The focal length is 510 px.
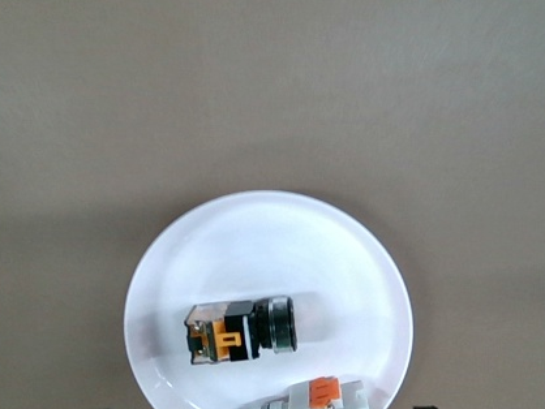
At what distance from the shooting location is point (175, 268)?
1.082ft

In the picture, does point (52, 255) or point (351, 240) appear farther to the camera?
point (52, 255)

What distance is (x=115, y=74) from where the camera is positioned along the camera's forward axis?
0.324 meters

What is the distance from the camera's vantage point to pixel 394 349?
32.0 centimetres

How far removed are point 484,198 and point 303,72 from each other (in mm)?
139

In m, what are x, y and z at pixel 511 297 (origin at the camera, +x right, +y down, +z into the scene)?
(0.157, 0.061, 0.320)

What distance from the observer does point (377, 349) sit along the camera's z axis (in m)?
0.326

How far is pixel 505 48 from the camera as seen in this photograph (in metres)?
0.302

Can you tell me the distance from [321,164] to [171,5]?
0.436 feet

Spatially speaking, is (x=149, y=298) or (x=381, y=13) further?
(x=149, y=298)

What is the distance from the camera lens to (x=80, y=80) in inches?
12.85

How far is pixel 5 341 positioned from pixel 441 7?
0.361 meters

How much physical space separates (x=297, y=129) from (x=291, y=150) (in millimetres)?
14

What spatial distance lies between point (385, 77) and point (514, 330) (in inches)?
7.29

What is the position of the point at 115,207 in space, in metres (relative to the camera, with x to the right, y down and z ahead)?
(-0.102, 0.003, 0.335)

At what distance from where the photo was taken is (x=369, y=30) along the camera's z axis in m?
0.308

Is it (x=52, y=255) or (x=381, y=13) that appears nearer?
(x=381, y=13)

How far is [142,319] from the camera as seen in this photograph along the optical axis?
1.078ft

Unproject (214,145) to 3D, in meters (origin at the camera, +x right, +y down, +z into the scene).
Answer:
(-0.036, -0.037, 0.325)

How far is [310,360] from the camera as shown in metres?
0.333

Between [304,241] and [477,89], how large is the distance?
0.142m
